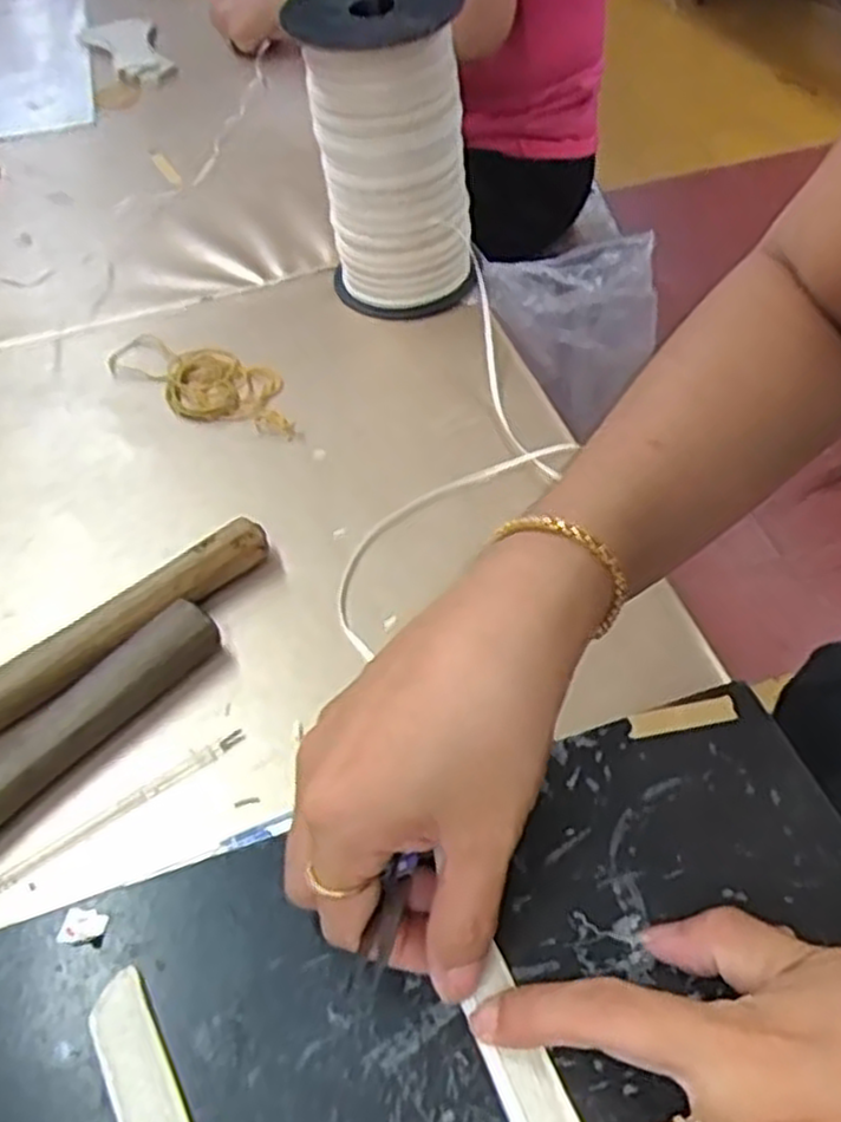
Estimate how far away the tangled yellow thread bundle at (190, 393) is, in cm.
53.8
